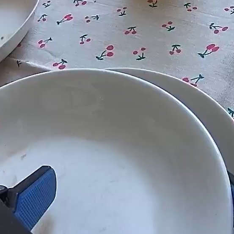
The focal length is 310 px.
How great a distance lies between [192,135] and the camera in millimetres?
133

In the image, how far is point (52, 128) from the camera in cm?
17.2

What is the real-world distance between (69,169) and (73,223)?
2.9 centimetres

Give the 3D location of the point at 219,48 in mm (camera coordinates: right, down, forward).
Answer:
(81, -54, 236)

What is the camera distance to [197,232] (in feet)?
0.38

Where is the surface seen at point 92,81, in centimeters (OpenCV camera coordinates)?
(-1.3, -1.8, 16.2)

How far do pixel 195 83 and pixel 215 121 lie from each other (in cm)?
7.0

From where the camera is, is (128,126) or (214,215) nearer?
(214,215)

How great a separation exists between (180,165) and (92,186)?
0.152ft

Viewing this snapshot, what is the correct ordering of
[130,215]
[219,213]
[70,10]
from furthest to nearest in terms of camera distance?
[70,10] > [130,215] > [219,213]

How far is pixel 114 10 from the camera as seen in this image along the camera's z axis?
0.979ft

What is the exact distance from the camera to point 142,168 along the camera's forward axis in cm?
14.8

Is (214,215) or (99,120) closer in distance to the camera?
(214,215)

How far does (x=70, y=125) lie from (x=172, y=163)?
0.201 feet

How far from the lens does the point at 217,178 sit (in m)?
0.12

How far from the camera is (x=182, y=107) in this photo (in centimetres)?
13.9

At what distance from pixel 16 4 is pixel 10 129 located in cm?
21.4

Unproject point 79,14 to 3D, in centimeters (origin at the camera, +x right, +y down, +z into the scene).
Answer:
(-3.9, -10.4, 30.7)

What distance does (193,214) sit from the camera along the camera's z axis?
121 millimetres

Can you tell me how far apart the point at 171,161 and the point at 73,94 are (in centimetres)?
6.4

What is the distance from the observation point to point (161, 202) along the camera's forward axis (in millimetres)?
137

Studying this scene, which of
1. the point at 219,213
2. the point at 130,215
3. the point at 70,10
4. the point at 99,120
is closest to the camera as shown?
the point at 219,213

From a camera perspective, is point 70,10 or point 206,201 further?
point 70,10
